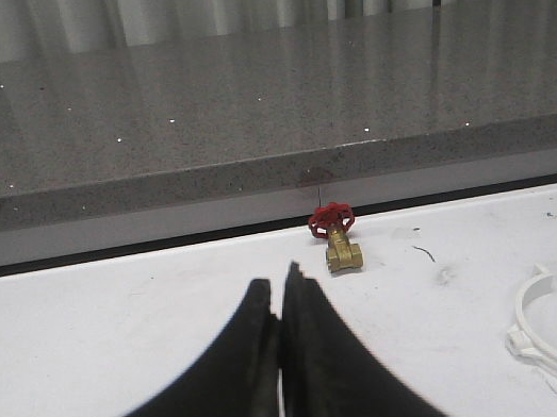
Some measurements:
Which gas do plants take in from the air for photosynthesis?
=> Carbon dioxide
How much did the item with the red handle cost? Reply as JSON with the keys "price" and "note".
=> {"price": null, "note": "The photo can't show what it cost."}
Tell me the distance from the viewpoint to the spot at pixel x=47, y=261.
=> 60.8 cm.
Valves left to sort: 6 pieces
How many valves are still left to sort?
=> 6 pieces
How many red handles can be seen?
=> Just one
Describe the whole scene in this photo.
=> A brass fitting with a red handle rests on a white surface, in front of a dark speckled slab with a grey strip below it. Part of a white rounded object shows at the right edge. The dark tips of a gripper reach in from the bottom.
